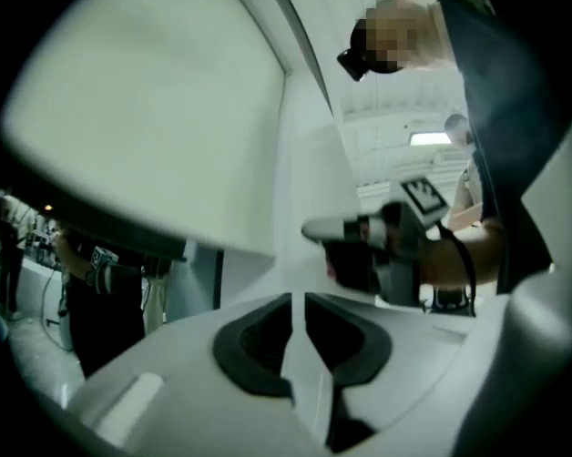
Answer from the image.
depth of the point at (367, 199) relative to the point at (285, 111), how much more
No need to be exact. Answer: 73 in.
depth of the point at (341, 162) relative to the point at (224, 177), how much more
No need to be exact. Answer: 5 in.
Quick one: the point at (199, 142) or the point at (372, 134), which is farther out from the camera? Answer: The point at (372, 134).
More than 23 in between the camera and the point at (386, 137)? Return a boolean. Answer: True
